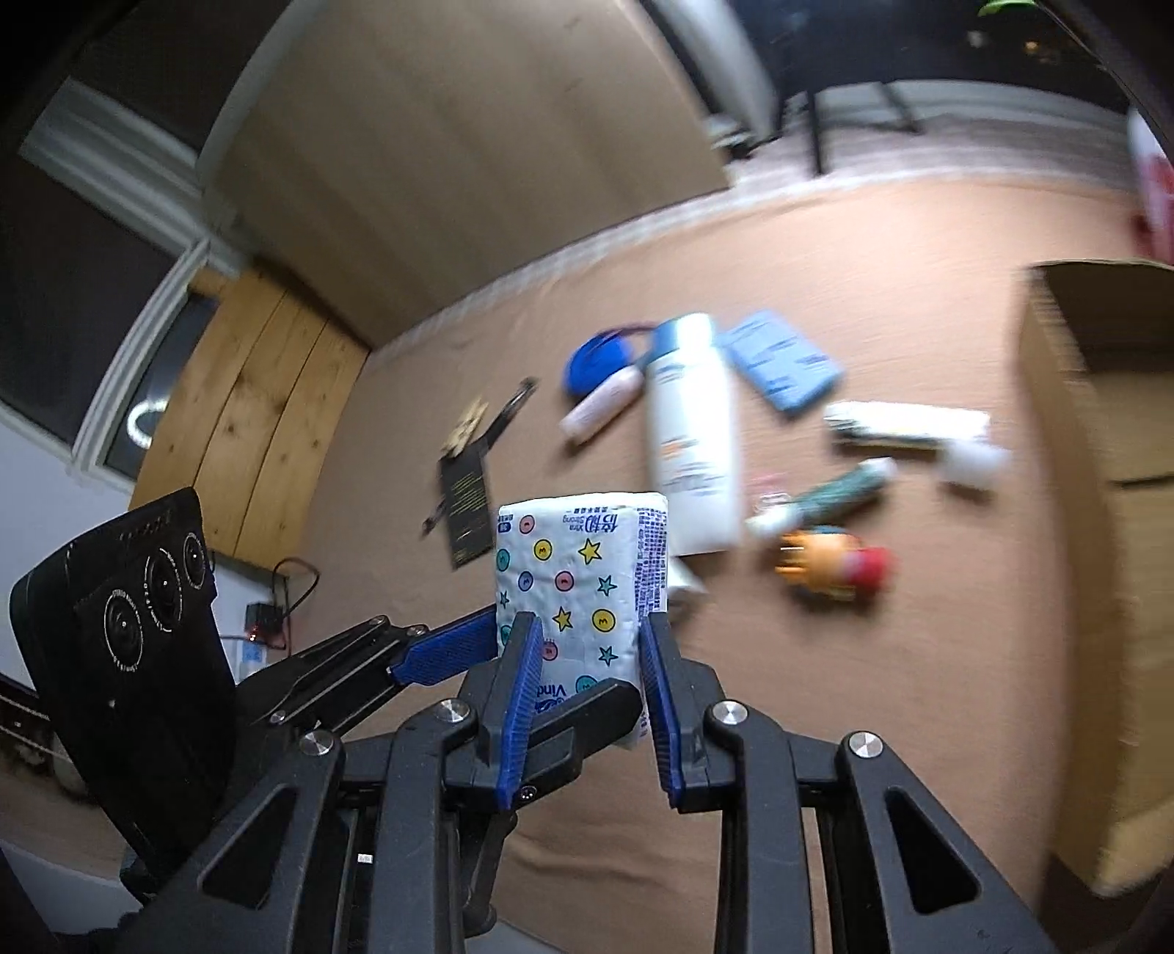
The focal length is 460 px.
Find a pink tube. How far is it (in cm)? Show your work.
Position in the image: (599, 412)
Endpoints: (564, 438), (642, 372)
Size in pixels = √((642 − 564)² + (438 − 372)²) = 102 px
Physical size ≈ 6.6 cm
Distance from the camera = focal length × physical size ÷ size in pixels = 460 × 6.6 ÷ 102 = 29.8 cm
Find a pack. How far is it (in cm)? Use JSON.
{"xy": [580, 580], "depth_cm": 13.7}
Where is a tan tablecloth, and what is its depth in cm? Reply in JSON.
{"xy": [880, 257], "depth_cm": 21.7}
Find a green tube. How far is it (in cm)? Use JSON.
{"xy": [830, 500], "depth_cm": 18.3}
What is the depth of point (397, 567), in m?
0.38
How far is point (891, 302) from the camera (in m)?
0.21
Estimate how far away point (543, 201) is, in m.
0.37
